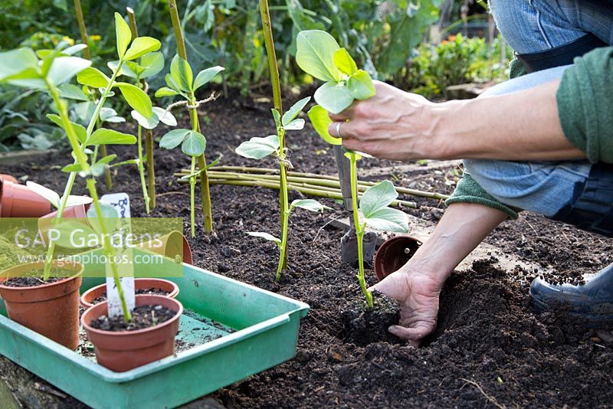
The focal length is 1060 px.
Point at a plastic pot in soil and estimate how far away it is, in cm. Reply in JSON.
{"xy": [136, 340], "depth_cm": 102.7}
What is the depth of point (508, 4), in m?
1.22
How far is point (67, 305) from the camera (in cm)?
117.3
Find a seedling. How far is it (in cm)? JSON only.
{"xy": [337, 101], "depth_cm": 111.2}
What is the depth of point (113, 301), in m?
1.06
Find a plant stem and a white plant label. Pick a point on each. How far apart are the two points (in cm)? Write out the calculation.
Plant stem: at (91, 188), depth ≈ 101.3 cm
White plant label: at (120, 254), depth ≈ 107.4 cm
Difference in the image plane ≈ 6.8 cm
Depth difference = 107.4 − 101.3 = 6.1 cm
Total distance = √(difference in the image plane² + depth difference²) = √(6.8² + 6.1²) = 9.1 cm
